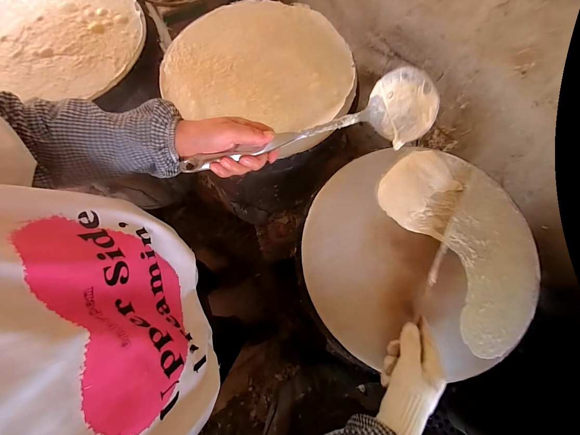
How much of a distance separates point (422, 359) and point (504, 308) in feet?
0.626

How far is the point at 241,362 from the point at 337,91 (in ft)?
3.873

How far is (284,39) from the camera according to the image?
0.624 m

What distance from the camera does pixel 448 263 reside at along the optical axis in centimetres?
48.5

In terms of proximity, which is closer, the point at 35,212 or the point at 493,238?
the point at 35,212

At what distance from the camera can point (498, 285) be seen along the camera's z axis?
1.574 feet

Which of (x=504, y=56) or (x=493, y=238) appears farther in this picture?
(x=504, y=56)

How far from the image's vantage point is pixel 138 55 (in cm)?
60.6

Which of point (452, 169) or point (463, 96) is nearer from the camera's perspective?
point (452, 169)

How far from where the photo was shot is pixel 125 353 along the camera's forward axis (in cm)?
24.0

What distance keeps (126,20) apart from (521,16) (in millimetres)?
769

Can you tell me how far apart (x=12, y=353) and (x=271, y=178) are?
54.0cm

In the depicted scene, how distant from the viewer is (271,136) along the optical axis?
370 mm

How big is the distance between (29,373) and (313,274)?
37.2 centimetres

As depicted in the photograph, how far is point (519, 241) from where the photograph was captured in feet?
1.627

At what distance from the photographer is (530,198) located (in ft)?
2.154

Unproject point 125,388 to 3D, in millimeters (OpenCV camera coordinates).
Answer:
(-130, 135, 231)

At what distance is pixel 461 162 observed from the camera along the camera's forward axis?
536 millimetres

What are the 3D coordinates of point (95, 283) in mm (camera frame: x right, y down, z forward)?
(-169, 57, 253)

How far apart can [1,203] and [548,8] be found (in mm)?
755

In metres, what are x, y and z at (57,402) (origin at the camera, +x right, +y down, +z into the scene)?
(-0.148, 0.118, 0.186)

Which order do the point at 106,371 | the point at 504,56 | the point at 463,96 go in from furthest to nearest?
the point at 463,96
the point at 504,56
the point at 106,371

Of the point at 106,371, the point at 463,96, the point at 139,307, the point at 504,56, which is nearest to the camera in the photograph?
the point at 106,371
